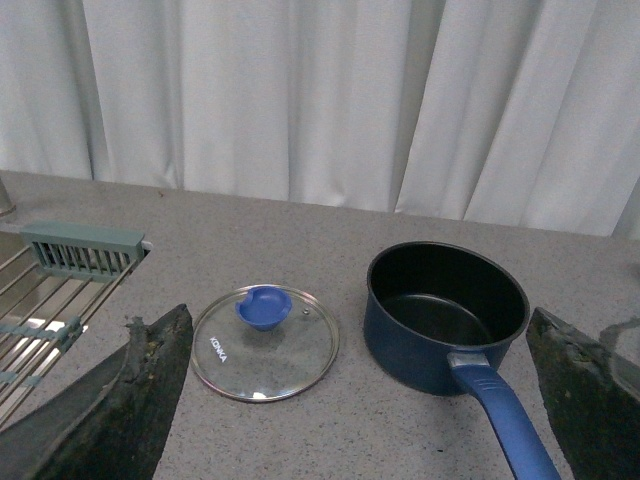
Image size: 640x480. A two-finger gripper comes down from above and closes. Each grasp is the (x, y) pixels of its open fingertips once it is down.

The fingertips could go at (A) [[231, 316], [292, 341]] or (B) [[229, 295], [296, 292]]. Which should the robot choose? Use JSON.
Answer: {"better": "A", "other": "misses"}

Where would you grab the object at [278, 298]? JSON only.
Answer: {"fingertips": [[227, 327], [300, 323]]}

